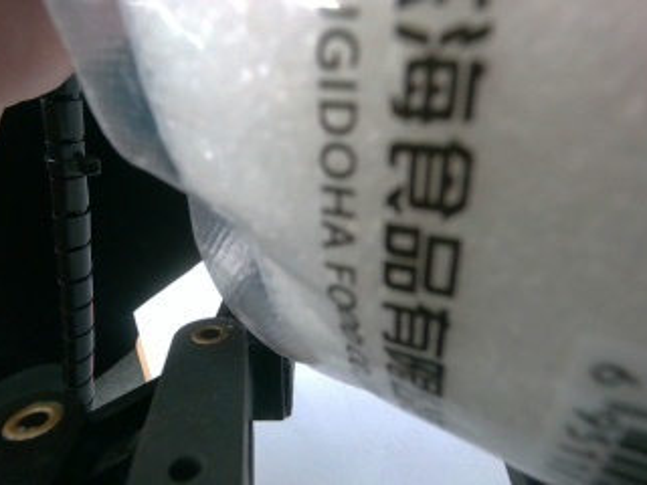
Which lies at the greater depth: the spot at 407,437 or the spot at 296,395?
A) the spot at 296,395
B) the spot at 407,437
A)
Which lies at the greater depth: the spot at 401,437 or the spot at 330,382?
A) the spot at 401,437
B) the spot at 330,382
B)
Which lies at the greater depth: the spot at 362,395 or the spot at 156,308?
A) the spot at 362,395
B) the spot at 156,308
B)
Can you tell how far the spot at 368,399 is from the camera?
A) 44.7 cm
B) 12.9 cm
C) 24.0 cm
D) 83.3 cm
C)
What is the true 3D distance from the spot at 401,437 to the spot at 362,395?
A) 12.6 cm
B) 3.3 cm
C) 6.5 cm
B)
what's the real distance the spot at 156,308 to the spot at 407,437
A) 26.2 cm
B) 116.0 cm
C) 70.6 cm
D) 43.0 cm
A)
